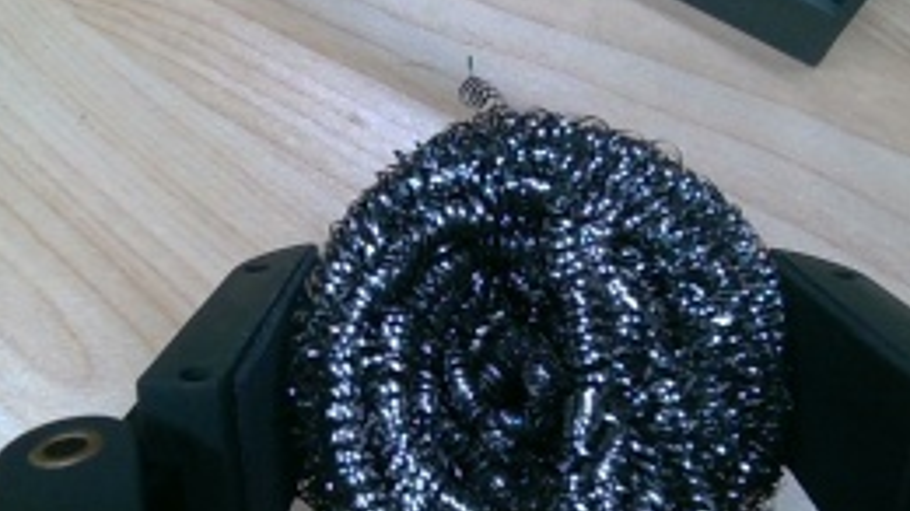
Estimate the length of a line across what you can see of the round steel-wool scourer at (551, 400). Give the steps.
True size: about 5.3 cm
Edges: (312, 298), (769, 493)
Size in the image = sqrt((769 - 312)^2 + (493 - 298)^2) = 497 px
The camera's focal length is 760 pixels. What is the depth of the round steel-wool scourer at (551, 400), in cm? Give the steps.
Depth = focal length * true size / size in the image = 760 * 5.3 / 497 = 8.1 cm
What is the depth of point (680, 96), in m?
0.140
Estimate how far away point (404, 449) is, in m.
0.079
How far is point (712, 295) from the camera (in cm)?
8.3
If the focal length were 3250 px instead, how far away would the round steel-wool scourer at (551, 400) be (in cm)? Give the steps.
Depth = focal length * true size / size in the image = 3250 * 5.3 / 497 = 34.7 cm
